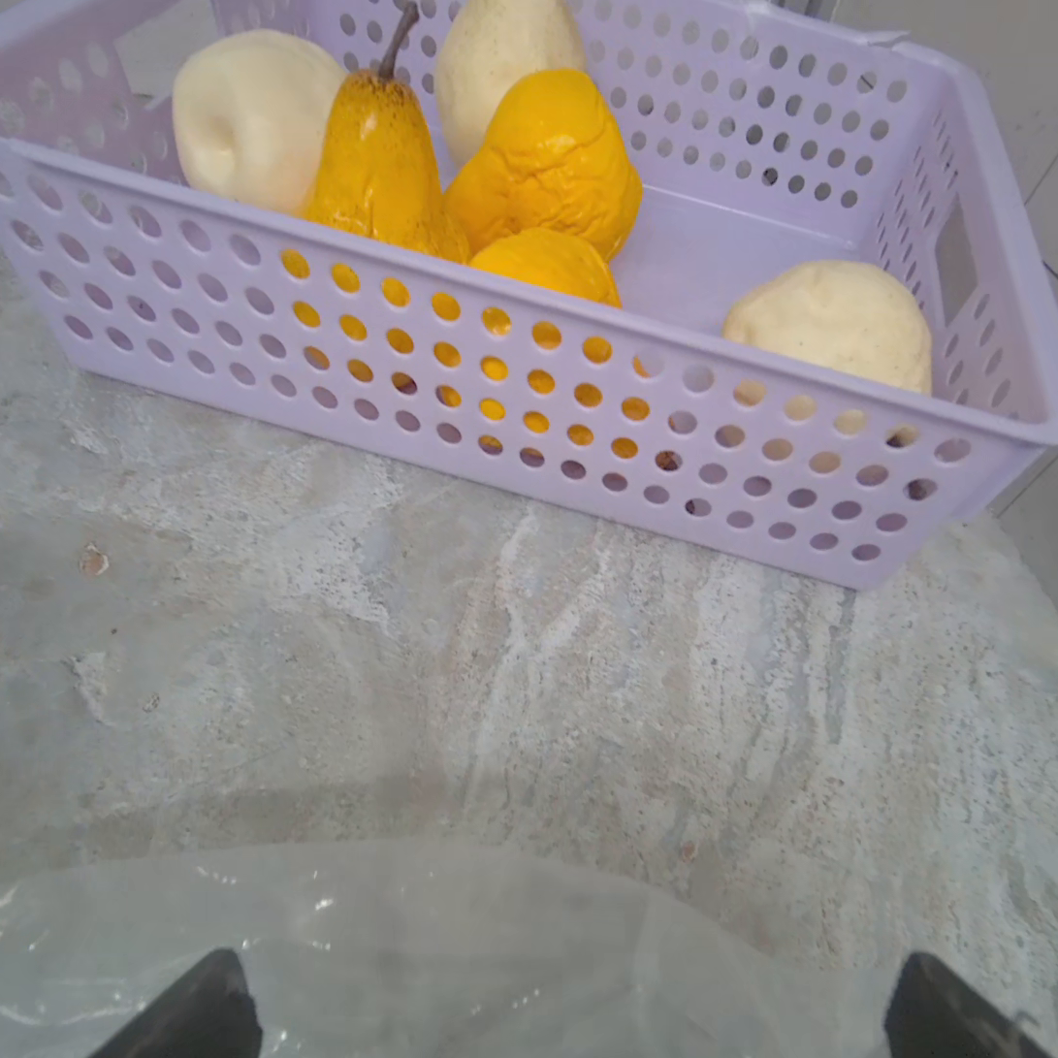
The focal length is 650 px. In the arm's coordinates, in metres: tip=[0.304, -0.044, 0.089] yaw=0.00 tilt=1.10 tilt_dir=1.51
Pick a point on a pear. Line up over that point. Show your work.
Pear: at (512, 37)
Going straight down, the gripper lands at: (532, 1034)
Offset right in the image ≈ -0.029 m
Offset up in the image ≈ 0.336 m
Image right, in the arm's axes = (cos(yaw), sin(yaw)) = (cos(0.00), sin(0.00)) = (1.000, 0.000)
Image up, in the arm's axes = (-sin(yaw), cos(yaw)) = (0.000, 1.000)
Move = offset right × image right + offset up × image up = -0.029 × (1.000, 0.000) + 0.336 × (0.000, 1.000) = (-0.029, 0.336) m
Target = tip + move = (0.304, -0.044) + (-0.029, 0.336) = (0.275, 0.292) m
Distance to move = √((-0.029)² + 0.336²) = 0.337 m
Lined up before the move (within 0.02 m)? 0.337 ≥ 0.02, so no
